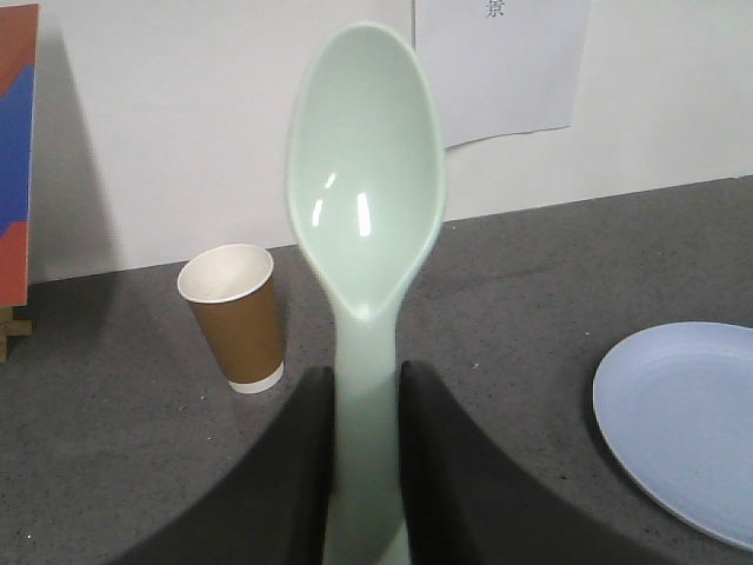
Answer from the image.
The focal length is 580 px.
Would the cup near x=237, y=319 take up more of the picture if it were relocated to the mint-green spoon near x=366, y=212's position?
Yes
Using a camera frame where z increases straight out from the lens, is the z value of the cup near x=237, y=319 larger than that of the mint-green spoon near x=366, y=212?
Yes
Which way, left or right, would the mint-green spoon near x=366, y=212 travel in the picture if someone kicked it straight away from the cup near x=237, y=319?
Right
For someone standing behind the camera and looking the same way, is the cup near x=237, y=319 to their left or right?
Left
